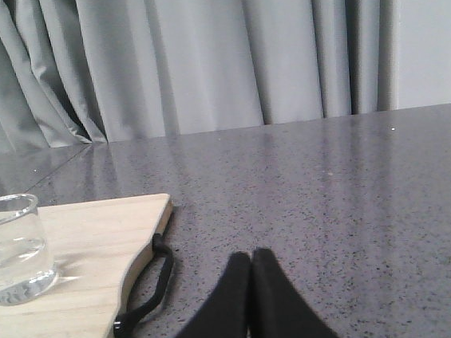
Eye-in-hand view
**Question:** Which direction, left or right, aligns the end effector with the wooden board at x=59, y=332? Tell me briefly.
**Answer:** Easy: left.

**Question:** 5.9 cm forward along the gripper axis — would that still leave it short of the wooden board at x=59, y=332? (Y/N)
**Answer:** Y.

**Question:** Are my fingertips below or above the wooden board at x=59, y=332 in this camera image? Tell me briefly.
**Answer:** In the camera image, the fingertips are above the wooden board at x=59, y=332.

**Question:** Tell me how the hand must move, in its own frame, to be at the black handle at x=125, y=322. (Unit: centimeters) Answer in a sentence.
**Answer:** It's 7.8 cm left, 9.7 cm down and 9.3 cm forward.

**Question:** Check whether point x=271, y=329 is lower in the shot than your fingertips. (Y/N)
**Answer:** Y.

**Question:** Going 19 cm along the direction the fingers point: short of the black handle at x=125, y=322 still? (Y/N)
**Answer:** N.

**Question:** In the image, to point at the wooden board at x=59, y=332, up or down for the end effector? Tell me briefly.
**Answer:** Down, in the camera frame.

